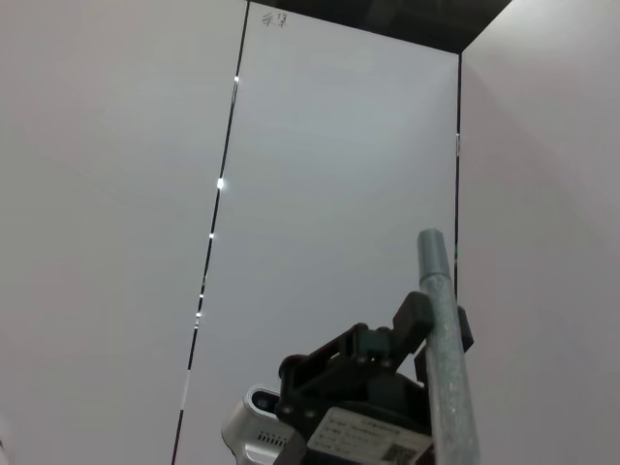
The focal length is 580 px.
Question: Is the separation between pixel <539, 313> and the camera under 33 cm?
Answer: no

